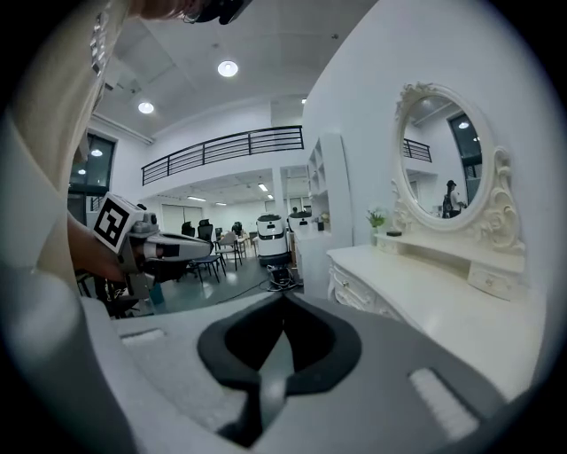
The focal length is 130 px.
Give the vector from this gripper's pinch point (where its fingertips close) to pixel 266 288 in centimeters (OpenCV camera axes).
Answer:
(-26.1, 90.1, 187.4)

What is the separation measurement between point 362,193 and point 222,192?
516.3cm

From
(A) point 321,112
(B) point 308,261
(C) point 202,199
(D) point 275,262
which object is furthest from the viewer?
(C) point 202,199

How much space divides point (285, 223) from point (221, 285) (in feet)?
6.56

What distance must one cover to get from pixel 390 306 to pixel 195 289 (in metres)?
2.71

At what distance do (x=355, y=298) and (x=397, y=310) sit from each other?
297 millimetres

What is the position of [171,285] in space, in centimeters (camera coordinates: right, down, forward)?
(-231.4, 118.7, 216.7)

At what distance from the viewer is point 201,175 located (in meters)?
3.70

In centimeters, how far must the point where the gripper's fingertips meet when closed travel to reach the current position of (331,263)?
83.9

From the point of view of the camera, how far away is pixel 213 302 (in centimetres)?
164.8

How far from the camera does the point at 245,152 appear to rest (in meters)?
3.66

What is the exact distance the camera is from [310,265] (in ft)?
4.92

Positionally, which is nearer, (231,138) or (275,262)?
(275,262)

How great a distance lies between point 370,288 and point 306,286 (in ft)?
3.99

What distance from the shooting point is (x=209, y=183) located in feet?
13.72

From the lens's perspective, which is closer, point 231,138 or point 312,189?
point 312,189

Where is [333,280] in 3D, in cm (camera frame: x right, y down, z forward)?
(33.8, 35.6, 83.6)

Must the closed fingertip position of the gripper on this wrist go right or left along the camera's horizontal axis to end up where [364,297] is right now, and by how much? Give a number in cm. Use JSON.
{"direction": "right", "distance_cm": 34.8}

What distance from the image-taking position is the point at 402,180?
1.994 ft

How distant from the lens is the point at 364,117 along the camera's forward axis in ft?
2.72

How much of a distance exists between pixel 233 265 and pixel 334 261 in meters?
2.98

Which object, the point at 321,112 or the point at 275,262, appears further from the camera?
the point at 275,262

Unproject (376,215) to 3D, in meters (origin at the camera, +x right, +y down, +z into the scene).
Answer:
(0.645, -0.087, 0.811)

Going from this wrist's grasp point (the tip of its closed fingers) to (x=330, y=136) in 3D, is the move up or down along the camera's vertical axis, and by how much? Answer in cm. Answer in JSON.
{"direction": "up", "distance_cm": 112.6}

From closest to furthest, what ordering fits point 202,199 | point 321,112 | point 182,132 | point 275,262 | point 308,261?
1. point 308,261
2. point 321,112
3. point 275,262
4. point 182,132
5. point 202,199

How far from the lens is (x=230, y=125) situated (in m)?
3.60

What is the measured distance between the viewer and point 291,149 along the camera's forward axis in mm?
3585
